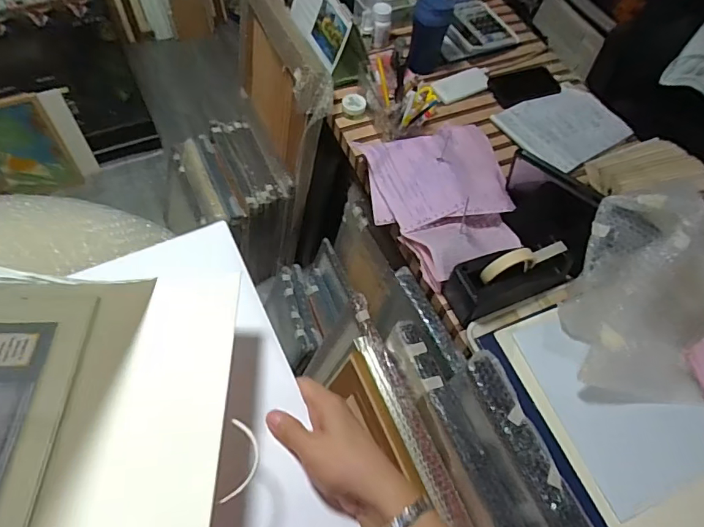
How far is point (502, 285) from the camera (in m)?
0.756
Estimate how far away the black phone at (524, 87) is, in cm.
112.5
